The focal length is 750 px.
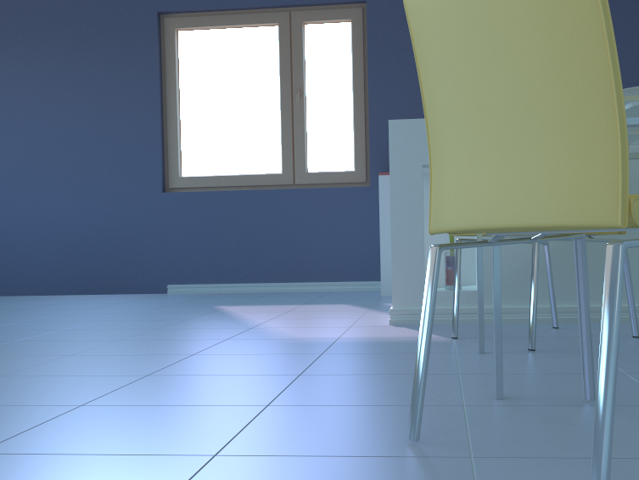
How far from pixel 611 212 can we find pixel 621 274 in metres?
0.08

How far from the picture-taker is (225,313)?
3.67 meters

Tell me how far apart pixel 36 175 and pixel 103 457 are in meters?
4.76

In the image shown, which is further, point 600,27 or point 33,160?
point 33,160

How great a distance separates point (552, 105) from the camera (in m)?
0.97

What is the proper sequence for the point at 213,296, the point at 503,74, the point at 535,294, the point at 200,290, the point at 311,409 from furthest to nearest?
the point at 200,290, the point at 213,296, the point at 535,294, the point at 311,409, the point at 503,74

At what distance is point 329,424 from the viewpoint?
132 centimetres

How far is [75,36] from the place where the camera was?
5.49 m

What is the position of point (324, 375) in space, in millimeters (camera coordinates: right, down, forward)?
(13, 330, 1821)

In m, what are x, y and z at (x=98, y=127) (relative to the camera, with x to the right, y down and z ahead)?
(-1.57, -0.79, 5.46)

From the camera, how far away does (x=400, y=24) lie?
5.13 metres

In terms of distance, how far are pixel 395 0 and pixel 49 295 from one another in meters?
3.20

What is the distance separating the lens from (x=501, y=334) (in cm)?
148

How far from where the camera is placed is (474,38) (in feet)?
3.45

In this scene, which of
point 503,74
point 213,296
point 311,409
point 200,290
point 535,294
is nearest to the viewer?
point 503,74

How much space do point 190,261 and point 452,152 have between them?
4366mm

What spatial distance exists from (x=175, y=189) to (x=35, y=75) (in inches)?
50.9

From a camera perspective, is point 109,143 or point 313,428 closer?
point 313,428

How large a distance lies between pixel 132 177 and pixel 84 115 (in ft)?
1.86

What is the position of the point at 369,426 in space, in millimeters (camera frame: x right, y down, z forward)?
(87, 324, 1295)

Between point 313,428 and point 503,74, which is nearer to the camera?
point 503,74

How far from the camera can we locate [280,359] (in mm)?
2104

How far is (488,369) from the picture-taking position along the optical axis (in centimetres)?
184
